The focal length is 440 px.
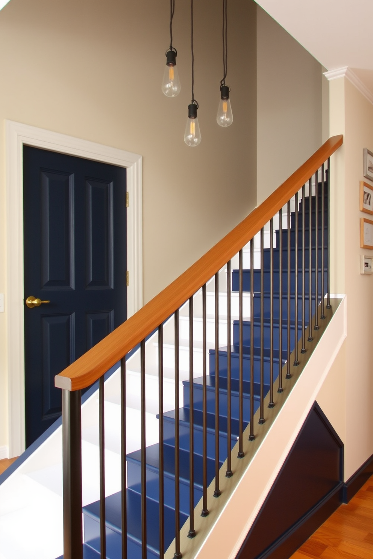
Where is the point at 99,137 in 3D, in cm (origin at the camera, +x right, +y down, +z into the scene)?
(-63, -102, 316)

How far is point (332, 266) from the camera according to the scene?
91.7 inches

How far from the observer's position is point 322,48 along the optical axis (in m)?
2.12

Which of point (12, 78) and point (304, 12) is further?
point (12, 78)

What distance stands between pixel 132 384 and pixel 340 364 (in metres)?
1.21

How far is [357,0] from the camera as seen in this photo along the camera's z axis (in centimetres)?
175

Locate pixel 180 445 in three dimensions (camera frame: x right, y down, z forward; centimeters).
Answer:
(-3, 74, 196)

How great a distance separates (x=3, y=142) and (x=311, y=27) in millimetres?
1836

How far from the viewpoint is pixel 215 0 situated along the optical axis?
421 centimetres

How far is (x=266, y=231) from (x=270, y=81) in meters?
1.83

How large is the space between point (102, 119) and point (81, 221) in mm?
767

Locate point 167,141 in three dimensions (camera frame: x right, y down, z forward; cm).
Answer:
(-16, -116, 367)

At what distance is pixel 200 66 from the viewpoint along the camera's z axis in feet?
13.1

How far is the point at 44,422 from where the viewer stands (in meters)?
2.83

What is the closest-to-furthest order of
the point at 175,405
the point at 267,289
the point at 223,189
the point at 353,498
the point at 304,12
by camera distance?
1. the point at 175,405
2. the point at 304,12
3. the point at 353,498
4. the point at 267,289
5. the point at 223,189

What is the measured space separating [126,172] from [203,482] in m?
2.47

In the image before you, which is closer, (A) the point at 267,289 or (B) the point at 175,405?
(B) the point at 175,405

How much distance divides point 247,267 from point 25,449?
6.74 ft

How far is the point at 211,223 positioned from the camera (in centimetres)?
411

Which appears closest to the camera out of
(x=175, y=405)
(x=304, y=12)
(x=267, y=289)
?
(x=175, y=405)

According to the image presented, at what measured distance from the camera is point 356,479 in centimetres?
246

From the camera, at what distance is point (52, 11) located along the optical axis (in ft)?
9.52
